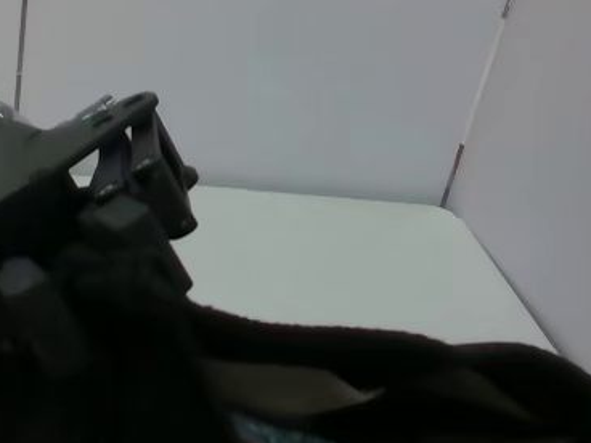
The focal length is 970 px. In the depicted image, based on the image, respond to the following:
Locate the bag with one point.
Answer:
[423, 402]

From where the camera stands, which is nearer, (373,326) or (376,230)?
(373,326)

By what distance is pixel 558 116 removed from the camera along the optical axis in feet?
2.556

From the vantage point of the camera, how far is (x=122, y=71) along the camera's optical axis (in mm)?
796

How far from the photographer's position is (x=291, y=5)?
0.798 metres

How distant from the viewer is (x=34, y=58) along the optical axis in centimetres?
77.3

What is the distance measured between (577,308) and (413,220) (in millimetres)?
193

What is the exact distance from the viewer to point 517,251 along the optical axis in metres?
0.828

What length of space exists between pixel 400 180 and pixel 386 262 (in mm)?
127

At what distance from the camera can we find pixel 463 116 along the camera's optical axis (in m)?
0.896

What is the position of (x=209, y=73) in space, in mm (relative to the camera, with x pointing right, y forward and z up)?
(-72, 813, 125)

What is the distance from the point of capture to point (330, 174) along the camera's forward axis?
35.24 inches

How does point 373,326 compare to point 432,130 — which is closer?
point 373,326

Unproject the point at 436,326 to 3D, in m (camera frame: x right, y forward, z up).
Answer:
(0.107, 0.747, -0.080)

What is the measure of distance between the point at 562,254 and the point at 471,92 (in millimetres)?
190

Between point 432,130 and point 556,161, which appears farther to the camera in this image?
point 432,130

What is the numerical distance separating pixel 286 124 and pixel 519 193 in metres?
0.208

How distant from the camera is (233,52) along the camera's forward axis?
80.9 cm
